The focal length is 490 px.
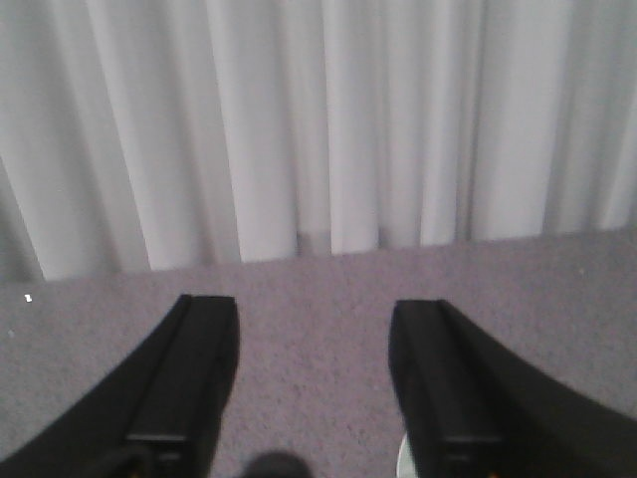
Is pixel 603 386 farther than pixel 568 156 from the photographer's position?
No

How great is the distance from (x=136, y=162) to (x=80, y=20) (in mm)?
175

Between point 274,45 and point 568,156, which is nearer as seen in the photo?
point 274,45

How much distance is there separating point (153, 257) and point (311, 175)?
0.830ft

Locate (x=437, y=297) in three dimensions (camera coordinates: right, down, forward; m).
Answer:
(0.144, 0.098, 0.598)

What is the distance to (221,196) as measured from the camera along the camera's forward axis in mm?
694

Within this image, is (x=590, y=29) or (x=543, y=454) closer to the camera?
(x=543, y=454)

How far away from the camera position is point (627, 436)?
65mm

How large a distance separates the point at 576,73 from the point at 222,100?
0.454 metres

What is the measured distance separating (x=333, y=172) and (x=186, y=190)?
0.206m

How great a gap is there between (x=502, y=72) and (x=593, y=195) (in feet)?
0.786

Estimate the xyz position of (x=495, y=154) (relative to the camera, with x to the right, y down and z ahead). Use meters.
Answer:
(0.241, -0.085, 0.673)

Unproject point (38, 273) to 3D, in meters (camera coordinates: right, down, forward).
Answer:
(-0.411, 0.083, 0.720)

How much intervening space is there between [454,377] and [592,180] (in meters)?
0.719

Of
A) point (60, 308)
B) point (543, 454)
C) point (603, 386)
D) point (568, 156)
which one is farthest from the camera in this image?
point (568, 156)

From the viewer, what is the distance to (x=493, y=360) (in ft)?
0.276

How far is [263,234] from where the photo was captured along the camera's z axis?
69.6cm

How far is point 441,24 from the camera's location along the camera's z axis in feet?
1.898

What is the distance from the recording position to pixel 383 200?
0.716 meters

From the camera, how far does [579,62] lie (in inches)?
24.75

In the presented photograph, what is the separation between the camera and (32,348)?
0.574 m

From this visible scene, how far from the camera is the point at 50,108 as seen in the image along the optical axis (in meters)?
0.620

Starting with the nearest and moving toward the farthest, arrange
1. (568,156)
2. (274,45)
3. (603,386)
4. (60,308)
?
(603,386) → (274,45) → (60,308) → (568,156)
